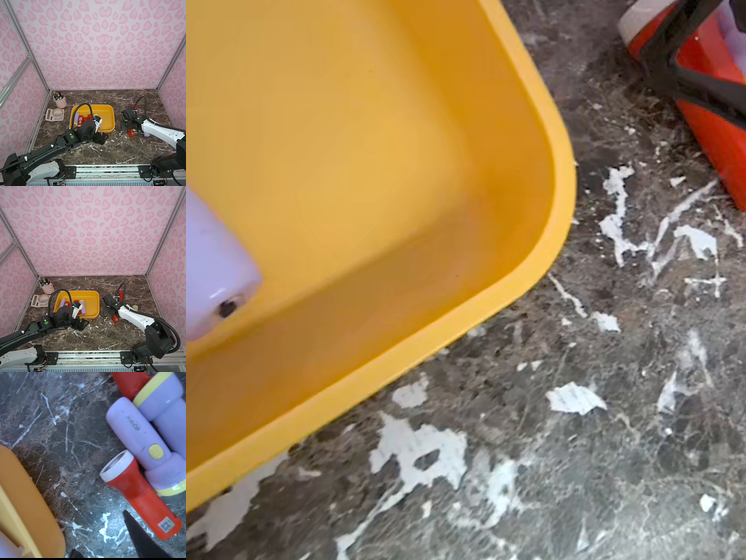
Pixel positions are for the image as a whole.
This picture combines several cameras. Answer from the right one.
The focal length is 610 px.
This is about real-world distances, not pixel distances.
The estimated distance from pixel column 697, row 402 to pixel column 731, row 372 is 1.0 inches.
The distance separating pixel column 383, row 201 and pixel column 462, row 180 is roughly 1.3 inches.
The camera depth at pixel column 383, row 201 is 10.5 inches.
The range offset of pixel column 603, row 28 beyond pixel column 697, row 402 is 1.8 inches.
Relative to the camera, pixel column 731, row 372 sits at a depth of 11.1 inches.
Measured in 3D, the distance from pixel column 253, row 551 to pixel column 603, row 28 is 10.8 inches.
Seen from the camera, pixel column 453, row 271 lies at a depth of 10.4 inches.
The camera sees pixel column 253, row 551 at a depth of 8.9 inches.
